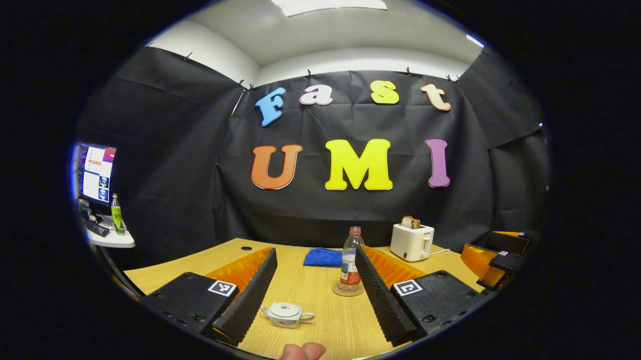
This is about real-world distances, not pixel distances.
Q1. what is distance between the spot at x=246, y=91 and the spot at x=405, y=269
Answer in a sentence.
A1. A string stretched from the spot at x=246, y=91 to the spot at x=405, y=269 would measure 152.1 cm.

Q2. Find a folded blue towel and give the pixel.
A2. x=323, y=257

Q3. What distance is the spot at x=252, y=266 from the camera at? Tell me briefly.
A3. The depth at the spot at x=252, y=266 is 9.7 cm.

